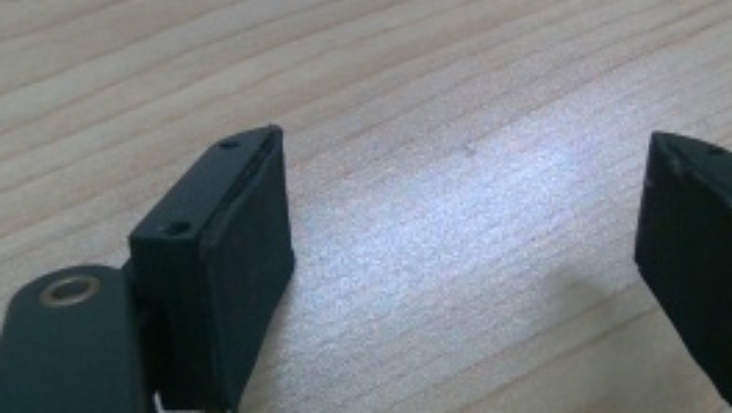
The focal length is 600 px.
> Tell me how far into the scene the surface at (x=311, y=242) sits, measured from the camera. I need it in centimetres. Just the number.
11
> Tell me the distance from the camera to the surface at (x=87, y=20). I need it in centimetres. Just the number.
13
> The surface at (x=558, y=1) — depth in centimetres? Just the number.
14
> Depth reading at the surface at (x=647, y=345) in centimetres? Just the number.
11
